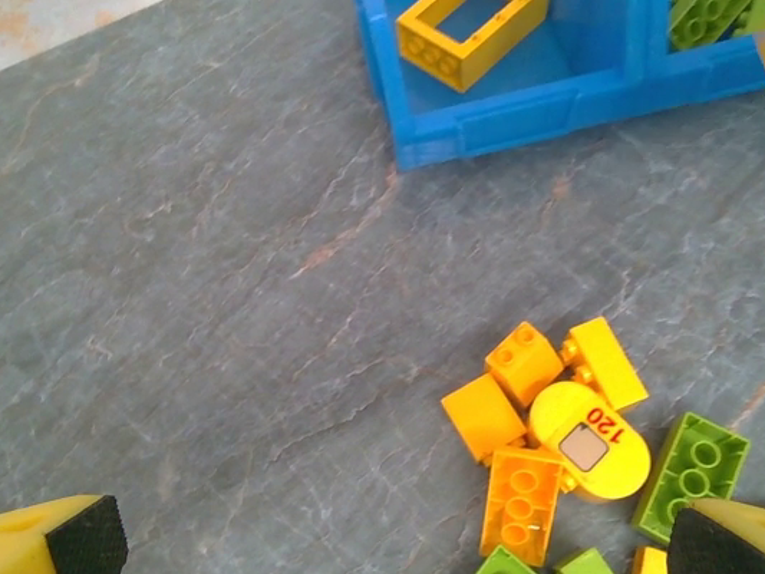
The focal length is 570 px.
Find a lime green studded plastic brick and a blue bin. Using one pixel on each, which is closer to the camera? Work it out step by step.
Lime green studded plastic brick: pixel (701, 462), depth ~ 28.4 cm
Blue bin: pixel (599, 65), depth ~ 35.9 cm
Compare the depths: 28.4 < 35.9
Closer to the camera: lime green studded plastic brick
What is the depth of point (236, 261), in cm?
37.9
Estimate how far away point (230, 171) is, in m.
0.410
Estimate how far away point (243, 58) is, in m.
0.455
